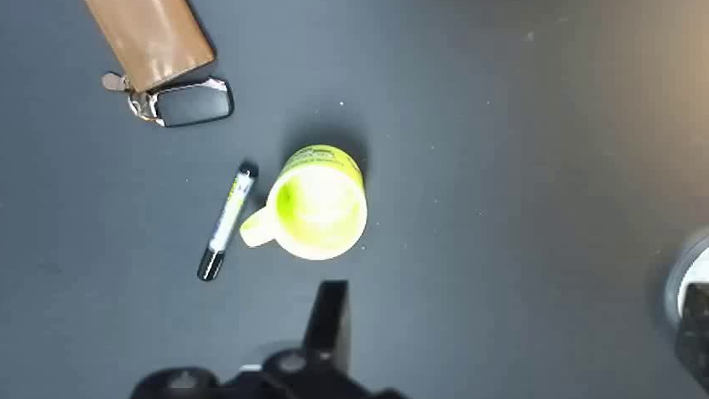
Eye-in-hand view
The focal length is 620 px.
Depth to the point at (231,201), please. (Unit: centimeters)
Approx. 61.6 cm
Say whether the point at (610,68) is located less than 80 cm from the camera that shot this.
Yes
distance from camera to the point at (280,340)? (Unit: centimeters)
Approx. 68.1 cm
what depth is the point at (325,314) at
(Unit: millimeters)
Approx. 136 mm
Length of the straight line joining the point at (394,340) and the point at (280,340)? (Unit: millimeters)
Approx. 126 mm
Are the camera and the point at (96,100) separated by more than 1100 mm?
No
